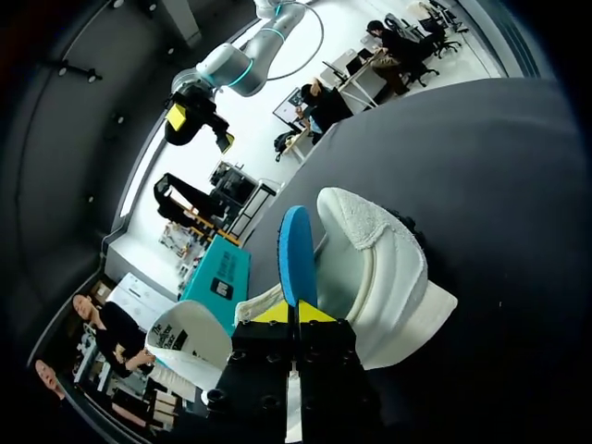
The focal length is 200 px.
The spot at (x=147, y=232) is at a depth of 2.9 metres.
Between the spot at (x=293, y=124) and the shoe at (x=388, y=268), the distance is 3.0 metres.
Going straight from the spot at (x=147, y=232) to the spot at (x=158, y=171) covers 1.2 metres.
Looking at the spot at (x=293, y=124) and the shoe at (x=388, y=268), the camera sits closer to the shoe at (x=388, y=268).
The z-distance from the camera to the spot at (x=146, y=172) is 2.6 metres.
